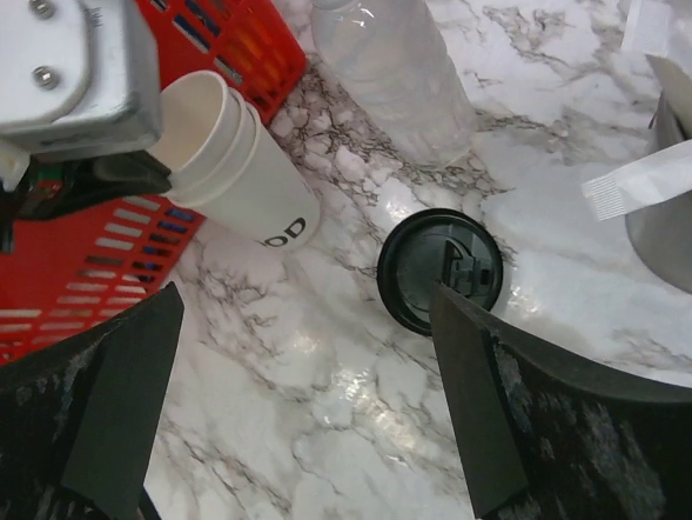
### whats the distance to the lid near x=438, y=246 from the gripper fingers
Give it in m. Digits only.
0.221

